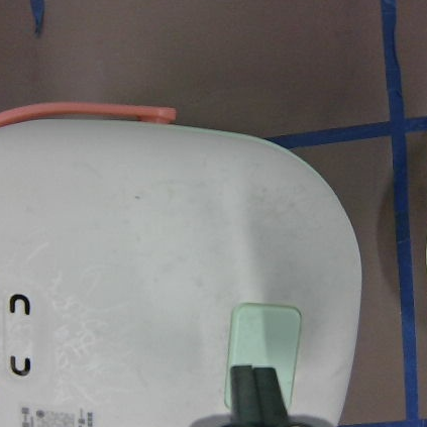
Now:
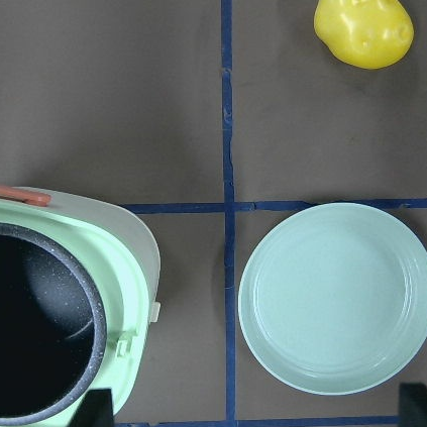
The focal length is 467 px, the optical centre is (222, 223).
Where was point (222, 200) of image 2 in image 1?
[386, 118]
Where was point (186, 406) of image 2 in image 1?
[351, 404]
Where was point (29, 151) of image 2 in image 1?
[117, 82]
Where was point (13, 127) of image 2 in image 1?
[92, 51]
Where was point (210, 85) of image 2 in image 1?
out of view
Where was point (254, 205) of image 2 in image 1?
out of view
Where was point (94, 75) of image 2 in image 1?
out of view
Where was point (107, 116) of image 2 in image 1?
[216, 18]
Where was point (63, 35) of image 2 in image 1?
out of view
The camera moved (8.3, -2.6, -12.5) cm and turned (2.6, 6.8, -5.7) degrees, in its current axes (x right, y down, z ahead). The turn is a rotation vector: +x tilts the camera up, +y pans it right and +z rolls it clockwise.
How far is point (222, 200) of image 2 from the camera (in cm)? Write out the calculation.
Same point in image 1: (386, 118)
Lens distortion: small
Without the rotation = (386, 118) rotated by (-2.6, -6.8, 5.7) degrees = (333, 157)
Shift in x = 333 − 222 = 111 px
Pixels from centre = 333 − 222 = 111 px
Depth = (focal length × move right − pixels from centre × move ahead) ÷ shift = (467 × 8.3 − 111 × (-12.5)) ÷ 111 = (3876.1 − (-1387.5)) ÷ 111 = 5263.6 ÷ 111 = 47.4 cm
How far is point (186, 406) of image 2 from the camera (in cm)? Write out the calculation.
Same point in image 1: (351, 404)
Lens distortion: small
Without the rotation = (351, 404) rotated by (-2.6, -6.8, 5.7) degrees = (276, 434)
Shift in x = 276 − 186 = 90 px
Pixels from centre = 276 − 222 = 54 px
Depth = (focal length × move right − pixels from centre × move ahead) ÷ shift = (467 × 8.3 − 54 × (-12.5)) ÷ 90 = (3876.1 − (-675)) ÷ 90 = 4551.1 ÷ 90 = 50.6 cm
